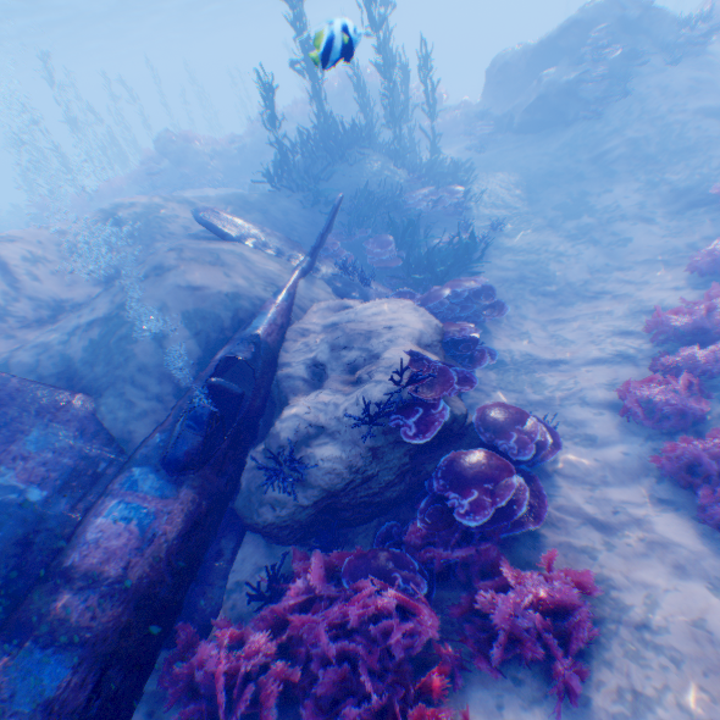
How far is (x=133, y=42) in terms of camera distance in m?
50.7

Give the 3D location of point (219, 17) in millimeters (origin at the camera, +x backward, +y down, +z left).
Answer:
(-48238, -40774, 16736)

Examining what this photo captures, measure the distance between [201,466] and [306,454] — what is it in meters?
1.30

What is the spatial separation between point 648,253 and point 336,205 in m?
8.70

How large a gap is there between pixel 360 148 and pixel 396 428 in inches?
488

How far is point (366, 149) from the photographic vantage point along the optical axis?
1438 centimetres

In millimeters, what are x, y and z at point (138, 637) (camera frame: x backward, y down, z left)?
(-3710, 2639, 2098)

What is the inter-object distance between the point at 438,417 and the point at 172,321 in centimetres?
464

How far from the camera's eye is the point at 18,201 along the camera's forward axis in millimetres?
47856

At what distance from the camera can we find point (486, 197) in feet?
46.7

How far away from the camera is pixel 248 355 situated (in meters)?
5.85

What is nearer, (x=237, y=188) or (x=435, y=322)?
(x=435, y=322)

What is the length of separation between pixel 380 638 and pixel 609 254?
38.2 feet

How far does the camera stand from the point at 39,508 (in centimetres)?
491

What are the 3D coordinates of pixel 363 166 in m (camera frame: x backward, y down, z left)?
(-13.58, -6.62, -0.12)

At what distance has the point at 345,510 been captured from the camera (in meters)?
5.51

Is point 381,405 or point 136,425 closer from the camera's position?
point 381,405

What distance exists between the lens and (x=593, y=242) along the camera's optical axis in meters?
11.6

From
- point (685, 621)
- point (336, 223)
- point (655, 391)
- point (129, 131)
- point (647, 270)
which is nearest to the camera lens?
point (685, 621)

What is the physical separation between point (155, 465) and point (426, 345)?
4.15m

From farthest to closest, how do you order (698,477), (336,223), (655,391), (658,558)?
(336,223) → (655,391) → (698,477) → (658,558)

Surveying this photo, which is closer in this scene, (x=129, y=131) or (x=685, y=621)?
(x=685, y=621)

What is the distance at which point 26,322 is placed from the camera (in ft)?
26.3
